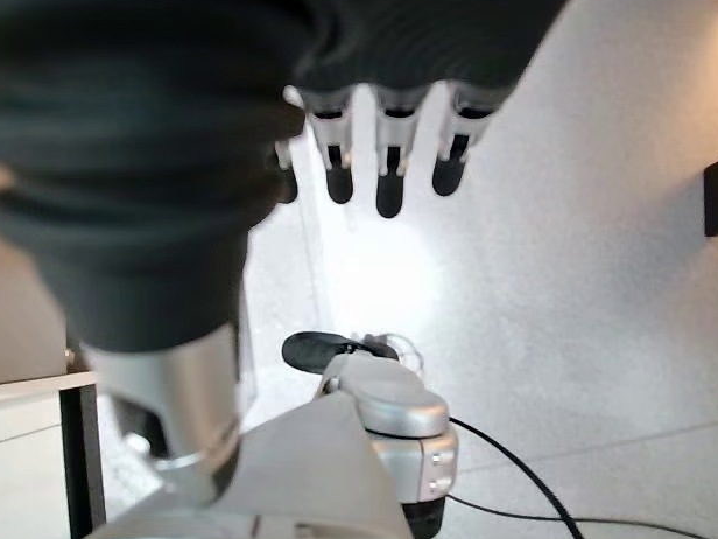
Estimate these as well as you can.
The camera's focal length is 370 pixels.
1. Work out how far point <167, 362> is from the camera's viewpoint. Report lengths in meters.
Maybe 0.063 m.
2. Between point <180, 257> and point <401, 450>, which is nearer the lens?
Point <180, 257> is closer.
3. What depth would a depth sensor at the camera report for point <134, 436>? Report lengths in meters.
It's about 0.070 m away.
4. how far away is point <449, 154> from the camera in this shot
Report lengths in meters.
About 0.161 m.
